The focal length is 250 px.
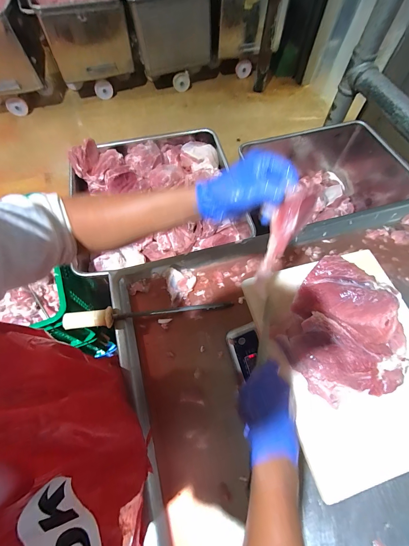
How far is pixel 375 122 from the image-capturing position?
5.416 ft

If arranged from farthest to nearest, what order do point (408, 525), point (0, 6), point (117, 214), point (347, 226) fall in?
point (0, 6) > point (347, 226) > point (408, 525) > point (117, 214)

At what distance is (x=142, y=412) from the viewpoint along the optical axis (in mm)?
519

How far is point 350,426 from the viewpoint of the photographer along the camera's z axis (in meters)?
0.427

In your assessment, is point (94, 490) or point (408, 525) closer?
point (94, 490)

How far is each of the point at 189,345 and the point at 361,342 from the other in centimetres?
35.8

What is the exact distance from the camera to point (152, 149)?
112.3 centimetres

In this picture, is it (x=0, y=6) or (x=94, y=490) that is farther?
(x=0, y=6)

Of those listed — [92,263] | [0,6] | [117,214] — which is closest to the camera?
[117,214]

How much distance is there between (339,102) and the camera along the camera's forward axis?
1582 millimetres

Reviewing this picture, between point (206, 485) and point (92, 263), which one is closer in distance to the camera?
point (206, 485)

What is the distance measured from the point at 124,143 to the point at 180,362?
40.37 inches

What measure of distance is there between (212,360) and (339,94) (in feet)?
5.964

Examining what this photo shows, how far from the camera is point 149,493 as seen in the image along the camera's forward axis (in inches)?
17.56

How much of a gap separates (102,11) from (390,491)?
3114 mm

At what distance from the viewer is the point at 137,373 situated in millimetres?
575

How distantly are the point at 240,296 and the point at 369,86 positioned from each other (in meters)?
1.549

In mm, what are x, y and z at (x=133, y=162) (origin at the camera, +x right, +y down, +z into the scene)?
(-314, -485, 1112)

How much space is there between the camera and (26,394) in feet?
0.695

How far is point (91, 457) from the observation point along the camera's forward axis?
0.824ft

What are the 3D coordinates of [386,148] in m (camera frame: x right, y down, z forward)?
(0.896, -0.614, 1.241)

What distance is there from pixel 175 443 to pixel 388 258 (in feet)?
2.373

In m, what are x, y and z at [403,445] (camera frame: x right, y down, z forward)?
(0.317, 0.274, 0.401)
